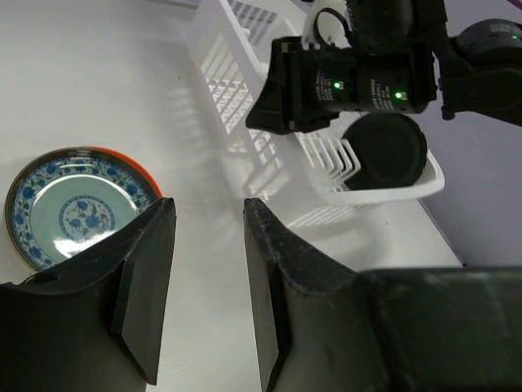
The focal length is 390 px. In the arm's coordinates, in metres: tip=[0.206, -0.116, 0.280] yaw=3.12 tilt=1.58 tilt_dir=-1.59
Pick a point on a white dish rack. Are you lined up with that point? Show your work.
White dish rack: at (241, 35)
Spot straight below the gripper: (68, 356)
Offset right in the picture: about 0.106 m
Offset up in the picture: about 0.375 m
Picture right, in the arm's axes = (cos(yaw), sin(yaw)) = (cos(3.12), sin(3.12)) = (-1.000, 0.022)
Picture up, in the arm's axes = (-sin(yaw), cos(yaw)) = (-0.022, -1.000)
Move = offset right * picture right + offset up * picture up = 0.106 * (-1.000, 0.022) + 0.375 * (-0.022, -1.000) = (-0.114, -0.373) m
Target = tip + move = (0.206, -0.116) + (-0.114, -0.373) = (0.092, -0.489) m
Distance to move = sqrt((-0.114)^2 + (-0.373)^2) = 0.390 m
Lined up (within 0.02 m)? 0.390 >= 0.02, so no
